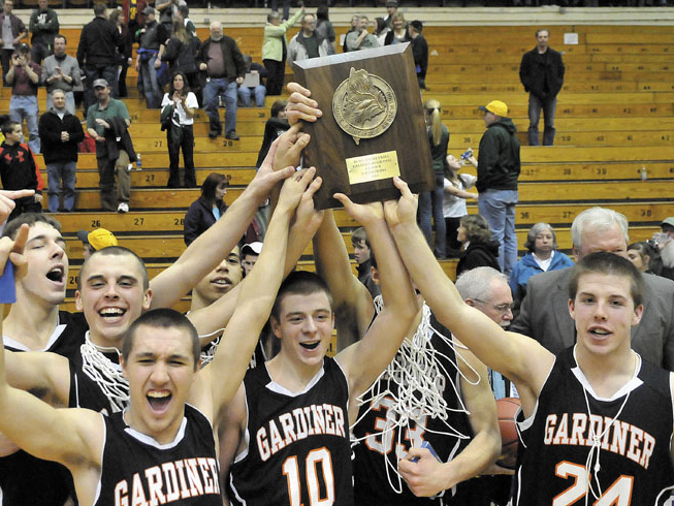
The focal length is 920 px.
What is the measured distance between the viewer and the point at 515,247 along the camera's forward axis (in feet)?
33.1

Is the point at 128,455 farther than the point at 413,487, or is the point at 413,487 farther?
the point at 413,487

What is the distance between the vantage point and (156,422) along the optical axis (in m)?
2.68

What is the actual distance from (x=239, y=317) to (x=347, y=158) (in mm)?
664

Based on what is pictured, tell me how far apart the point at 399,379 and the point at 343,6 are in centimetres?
1738

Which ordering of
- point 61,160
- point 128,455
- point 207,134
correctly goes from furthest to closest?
point 207,134, point 61,160, point 128,455

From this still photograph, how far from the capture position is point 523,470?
3.10m

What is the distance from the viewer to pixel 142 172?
40.0 feet

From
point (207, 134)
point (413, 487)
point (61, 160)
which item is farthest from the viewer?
point (207, 134)

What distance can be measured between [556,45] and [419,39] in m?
6.55

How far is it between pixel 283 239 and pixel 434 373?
0.81 meters

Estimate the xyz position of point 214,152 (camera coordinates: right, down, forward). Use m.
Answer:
(-1.72, -1.41, 12.77)

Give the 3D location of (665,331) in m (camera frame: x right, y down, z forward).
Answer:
(1.36, 0.33, 3.83)

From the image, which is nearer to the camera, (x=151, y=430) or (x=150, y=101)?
(x=151, y=430)

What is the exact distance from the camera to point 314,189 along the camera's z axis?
322cm

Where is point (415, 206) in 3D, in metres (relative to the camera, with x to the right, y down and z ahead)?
(0.27, -0.16, 3.21)

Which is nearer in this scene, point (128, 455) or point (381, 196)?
point (128, 455)

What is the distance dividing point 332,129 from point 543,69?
34.8 ft

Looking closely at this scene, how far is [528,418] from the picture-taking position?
3.13m

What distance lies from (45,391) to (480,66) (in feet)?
54.1

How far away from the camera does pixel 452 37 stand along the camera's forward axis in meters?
19.2

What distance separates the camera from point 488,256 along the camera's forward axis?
7.95m

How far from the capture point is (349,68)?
3.16m
